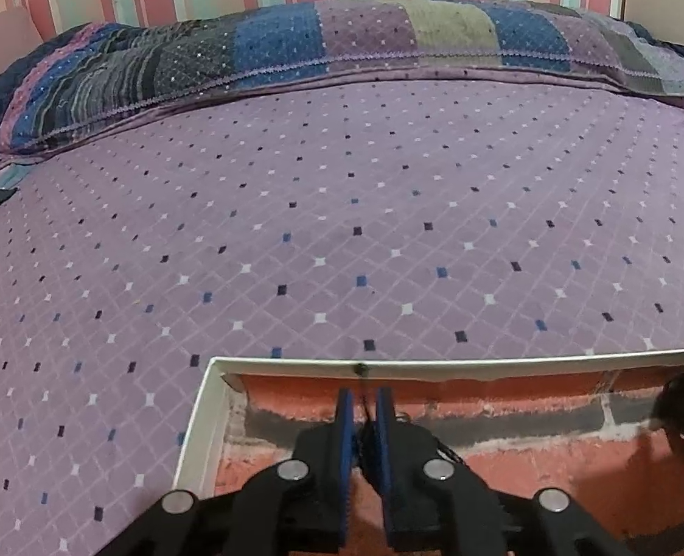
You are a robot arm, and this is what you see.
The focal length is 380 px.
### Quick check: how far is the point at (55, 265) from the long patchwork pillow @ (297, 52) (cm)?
50.8 centimeters

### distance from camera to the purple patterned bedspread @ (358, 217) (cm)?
29.6 centimeters

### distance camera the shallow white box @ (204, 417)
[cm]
15.6 centimeters

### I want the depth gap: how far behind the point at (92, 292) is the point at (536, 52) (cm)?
28.9 centimeters

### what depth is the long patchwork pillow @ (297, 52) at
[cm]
56.9 centimeters

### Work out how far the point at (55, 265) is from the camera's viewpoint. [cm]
31.1 centimeters

